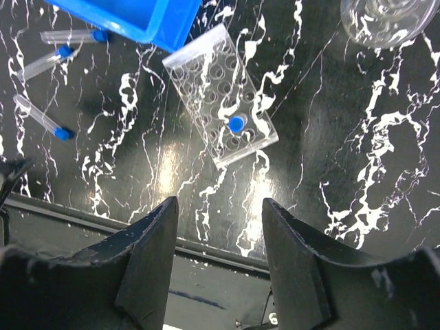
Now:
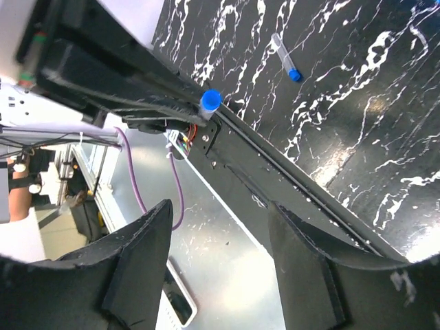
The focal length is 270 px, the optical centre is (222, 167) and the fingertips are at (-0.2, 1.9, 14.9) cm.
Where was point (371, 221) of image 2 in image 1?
[196, 237]
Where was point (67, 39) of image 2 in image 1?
out of view
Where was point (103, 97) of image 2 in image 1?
out of view
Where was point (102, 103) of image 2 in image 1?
out of view
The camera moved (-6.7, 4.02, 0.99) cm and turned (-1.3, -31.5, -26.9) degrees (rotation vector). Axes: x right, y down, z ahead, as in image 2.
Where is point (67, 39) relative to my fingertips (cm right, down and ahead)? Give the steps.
In image 1: out of view, so can't triangulate
Estimated depth ≈ 15.2 cm
Right of the camera ≈ -8.9 cm
Down from the camera ≈ -7.3 cm
Offset = (right, down, depth) − fingertips = (-8.9, -7.3, 15.2) − (-0.2, 1.9, 14.9) = (-8.7, -9.2, 0.3) cm
If I closed now, would that point be between the fingertips? no
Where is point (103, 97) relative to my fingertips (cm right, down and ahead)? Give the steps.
In image 1: out of view, so can't triangulate
Estimated depth ≈ 17.7 cm
Right of the camera = (x − centre x) × depth ÷ focal length = (103 − 222) × 17.7 ÷ 270 = -7.8 cm
Down from the camera = (y − centre y) × depth ÷ focal length = (97 − 167) × 17.7 ÷ 270 = -4.6 cm
Offset = (right, down, depth) − fingertips = (-7.8, -4.6, 17.7) − (-0.2, 1.9, 14.9) = (-7.6, -6.5, 2.8) cm
If I closed now, would that point be between the fingertips? no
